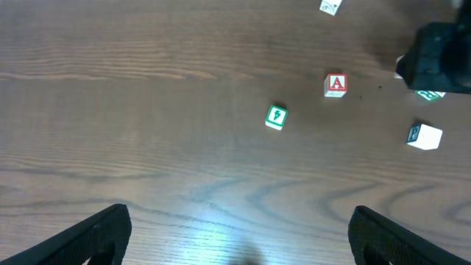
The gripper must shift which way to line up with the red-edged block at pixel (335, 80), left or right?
My answer: right.
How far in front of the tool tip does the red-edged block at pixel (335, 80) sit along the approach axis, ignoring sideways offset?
Close to 0.317 metres.
